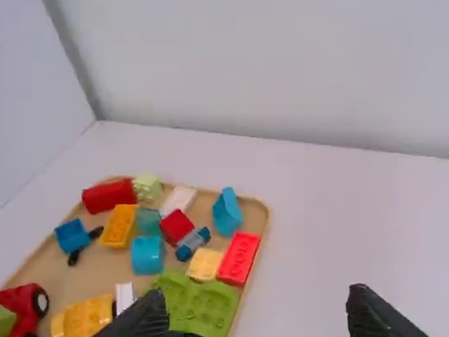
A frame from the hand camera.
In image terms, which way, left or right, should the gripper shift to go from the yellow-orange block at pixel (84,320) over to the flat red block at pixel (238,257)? right
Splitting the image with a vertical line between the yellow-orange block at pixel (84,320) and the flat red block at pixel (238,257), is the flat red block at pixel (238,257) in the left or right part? right
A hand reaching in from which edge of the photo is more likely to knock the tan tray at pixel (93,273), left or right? left
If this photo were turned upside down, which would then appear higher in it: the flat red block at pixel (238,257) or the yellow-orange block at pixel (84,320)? the yellow-orange block
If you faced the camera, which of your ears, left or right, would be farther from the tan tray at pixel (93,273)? left
